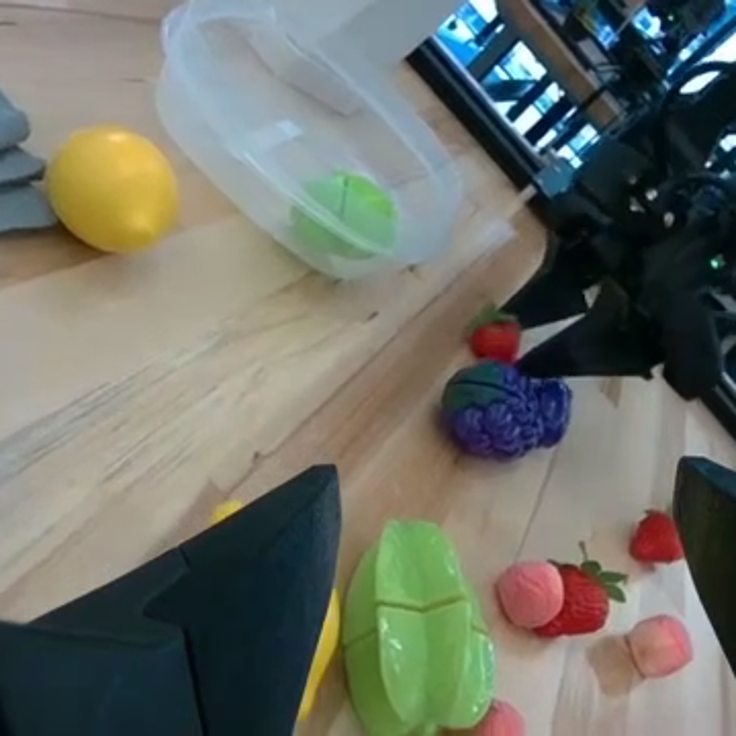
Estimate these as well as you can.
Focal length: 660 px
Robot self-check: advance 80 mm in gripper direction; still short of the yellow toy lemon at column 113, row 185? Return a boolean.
true
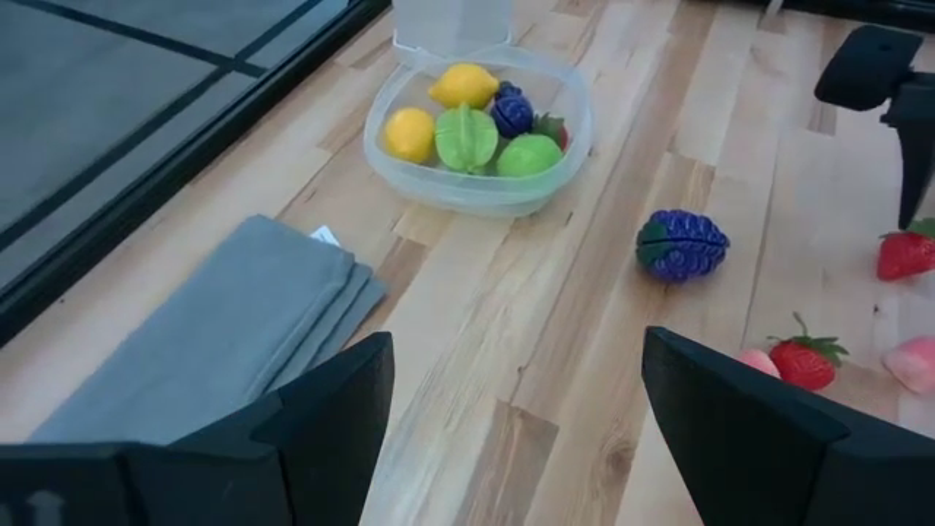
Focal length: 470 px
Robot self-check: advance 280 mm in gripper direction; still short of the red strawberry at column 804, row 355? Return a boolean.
false
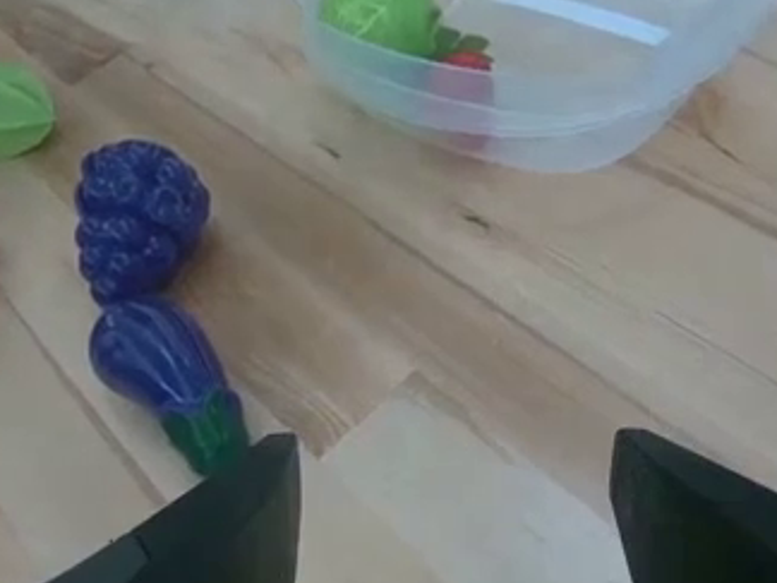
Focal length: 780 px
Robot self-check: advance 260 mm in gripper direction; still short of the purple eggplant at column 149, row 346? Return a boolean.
false
